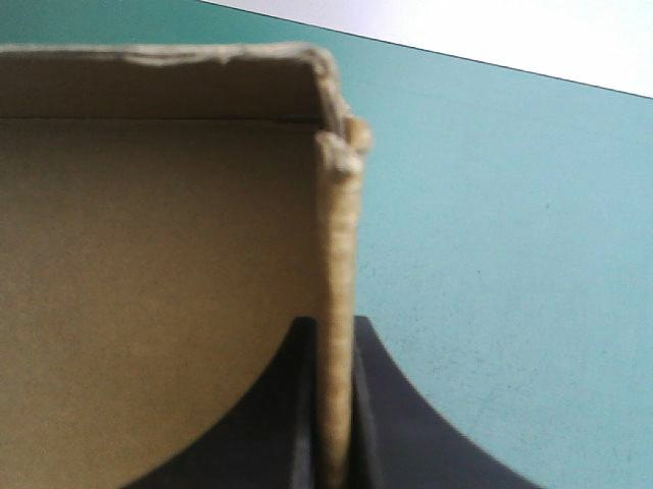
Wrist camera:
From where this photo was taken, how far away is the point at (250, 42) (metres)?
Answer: Estimated at 0.503 metres.
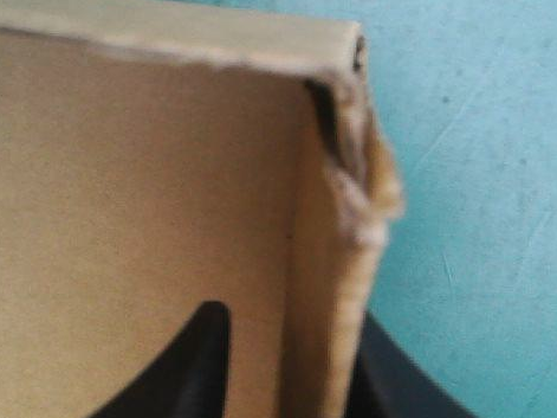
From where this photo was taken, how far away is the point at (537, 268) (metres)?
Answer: Estimated at 0.194 metres.
